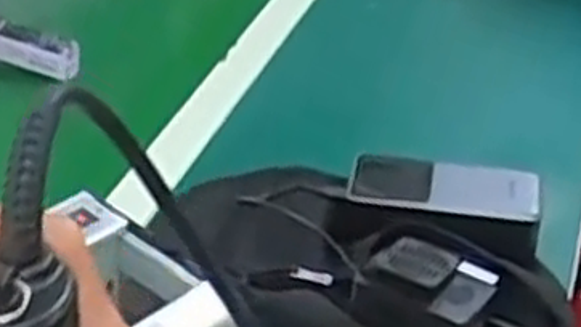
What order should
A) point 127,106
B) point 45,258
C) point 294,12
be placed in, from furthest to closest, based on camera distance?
1. point 127,106
2. point 294,12
3. point 45,258

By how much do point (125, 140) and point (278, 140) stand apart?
1.094 m

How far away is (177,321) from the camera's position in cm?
46.6

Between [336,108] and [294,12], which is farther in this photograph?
[336,108]

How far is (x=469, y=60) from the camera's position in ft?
4.310

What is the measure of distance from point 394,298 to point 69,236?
1.287 ft

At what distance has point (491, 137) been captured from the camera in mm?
1383

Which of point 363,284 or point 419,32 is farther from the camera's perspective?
point 419,32

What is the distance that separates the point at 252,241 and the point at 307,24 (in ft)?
1.827

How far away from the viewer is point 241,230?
0.741 metres

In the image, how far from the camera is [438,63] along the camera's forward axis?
1.315 m

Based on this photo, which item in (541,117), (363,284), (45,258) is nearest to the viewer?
(45,258)

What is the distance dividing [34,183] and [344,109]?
1.117 meters

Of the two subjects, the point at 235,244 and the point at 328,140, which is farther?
the point at 328,140

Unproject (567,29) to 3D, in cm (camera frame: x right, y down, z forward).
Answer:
(33.2, -16.1, 128.6)

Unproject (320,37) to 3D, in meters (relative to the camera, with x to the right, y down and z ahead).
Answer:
(0.035, -0.151, 1.267)

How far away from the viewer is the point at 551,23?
1.288 metres

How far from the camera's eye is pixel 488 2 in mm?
1272

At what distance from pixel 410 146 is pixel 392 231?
0.716 meters

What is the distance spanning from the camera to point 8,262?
0.266 meters

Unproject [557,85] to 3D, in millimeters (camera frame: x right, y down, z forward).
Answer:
(328, -96, 1319)

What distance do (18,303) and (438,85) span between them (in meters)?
1.116

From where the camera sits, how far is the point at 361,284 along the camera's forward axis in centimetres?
68.1
